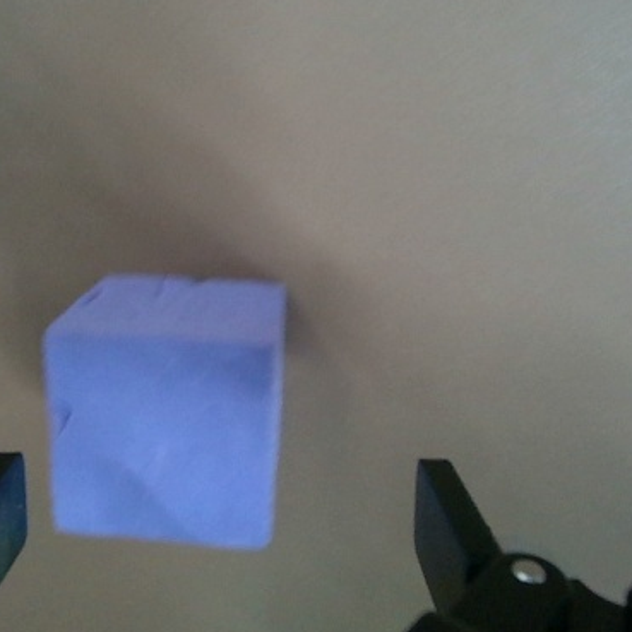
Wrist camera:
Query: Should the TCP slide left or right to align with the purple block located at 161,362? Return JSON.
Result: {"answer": "left"}
